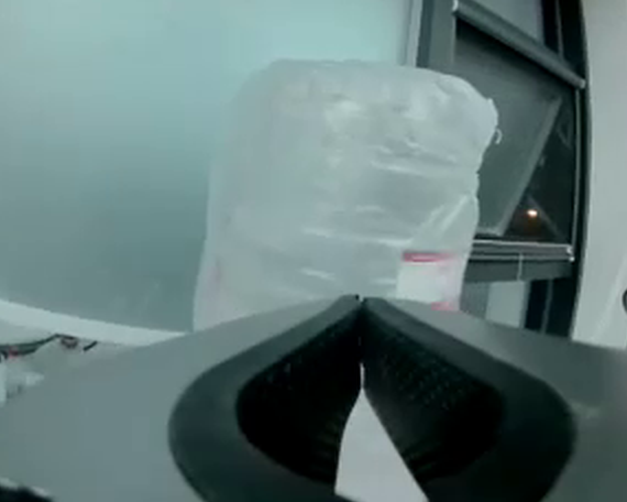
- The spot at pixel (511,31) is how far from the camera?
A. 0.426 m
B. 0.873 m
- B.
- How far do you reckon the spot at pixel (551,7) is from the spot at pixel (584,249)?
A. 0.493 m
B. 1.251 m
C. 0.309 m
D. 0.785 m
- B.
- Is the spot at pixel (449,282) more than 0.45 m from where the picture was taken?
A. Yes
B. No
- B.
